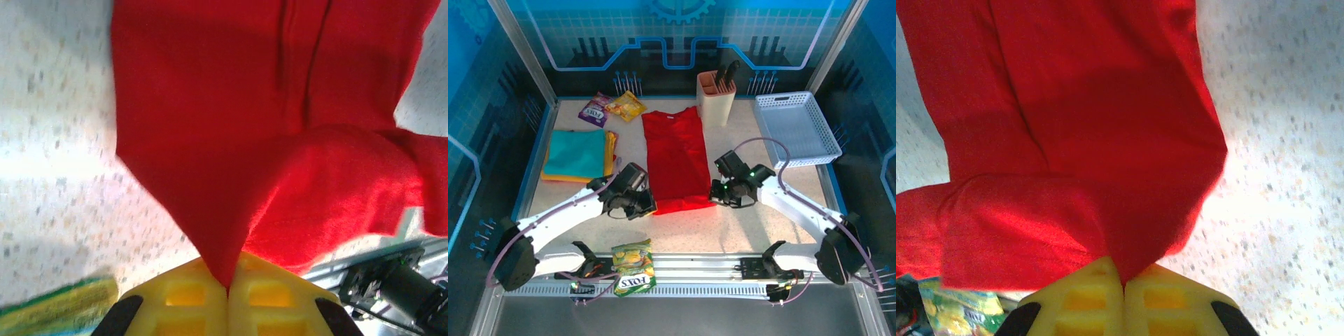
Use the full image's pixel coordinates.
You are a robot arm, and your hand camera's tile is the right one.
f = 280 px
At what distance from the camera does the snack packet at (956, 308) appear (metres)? I'd say 0.298 metres.
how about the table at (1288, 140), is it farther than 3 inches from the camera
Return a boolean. True
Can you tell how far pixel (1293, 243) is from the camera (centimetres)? Maybe 16.5 centimetres.
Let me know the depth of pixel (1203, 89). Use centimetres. Estimated at 15.4 centimetres.
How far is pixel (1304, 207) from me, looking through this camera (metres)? The camera is 0.156 metres from pixel (1304, 207).
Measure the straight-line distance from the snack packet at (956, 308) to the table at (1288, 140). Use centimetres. ~35.3 centimetres
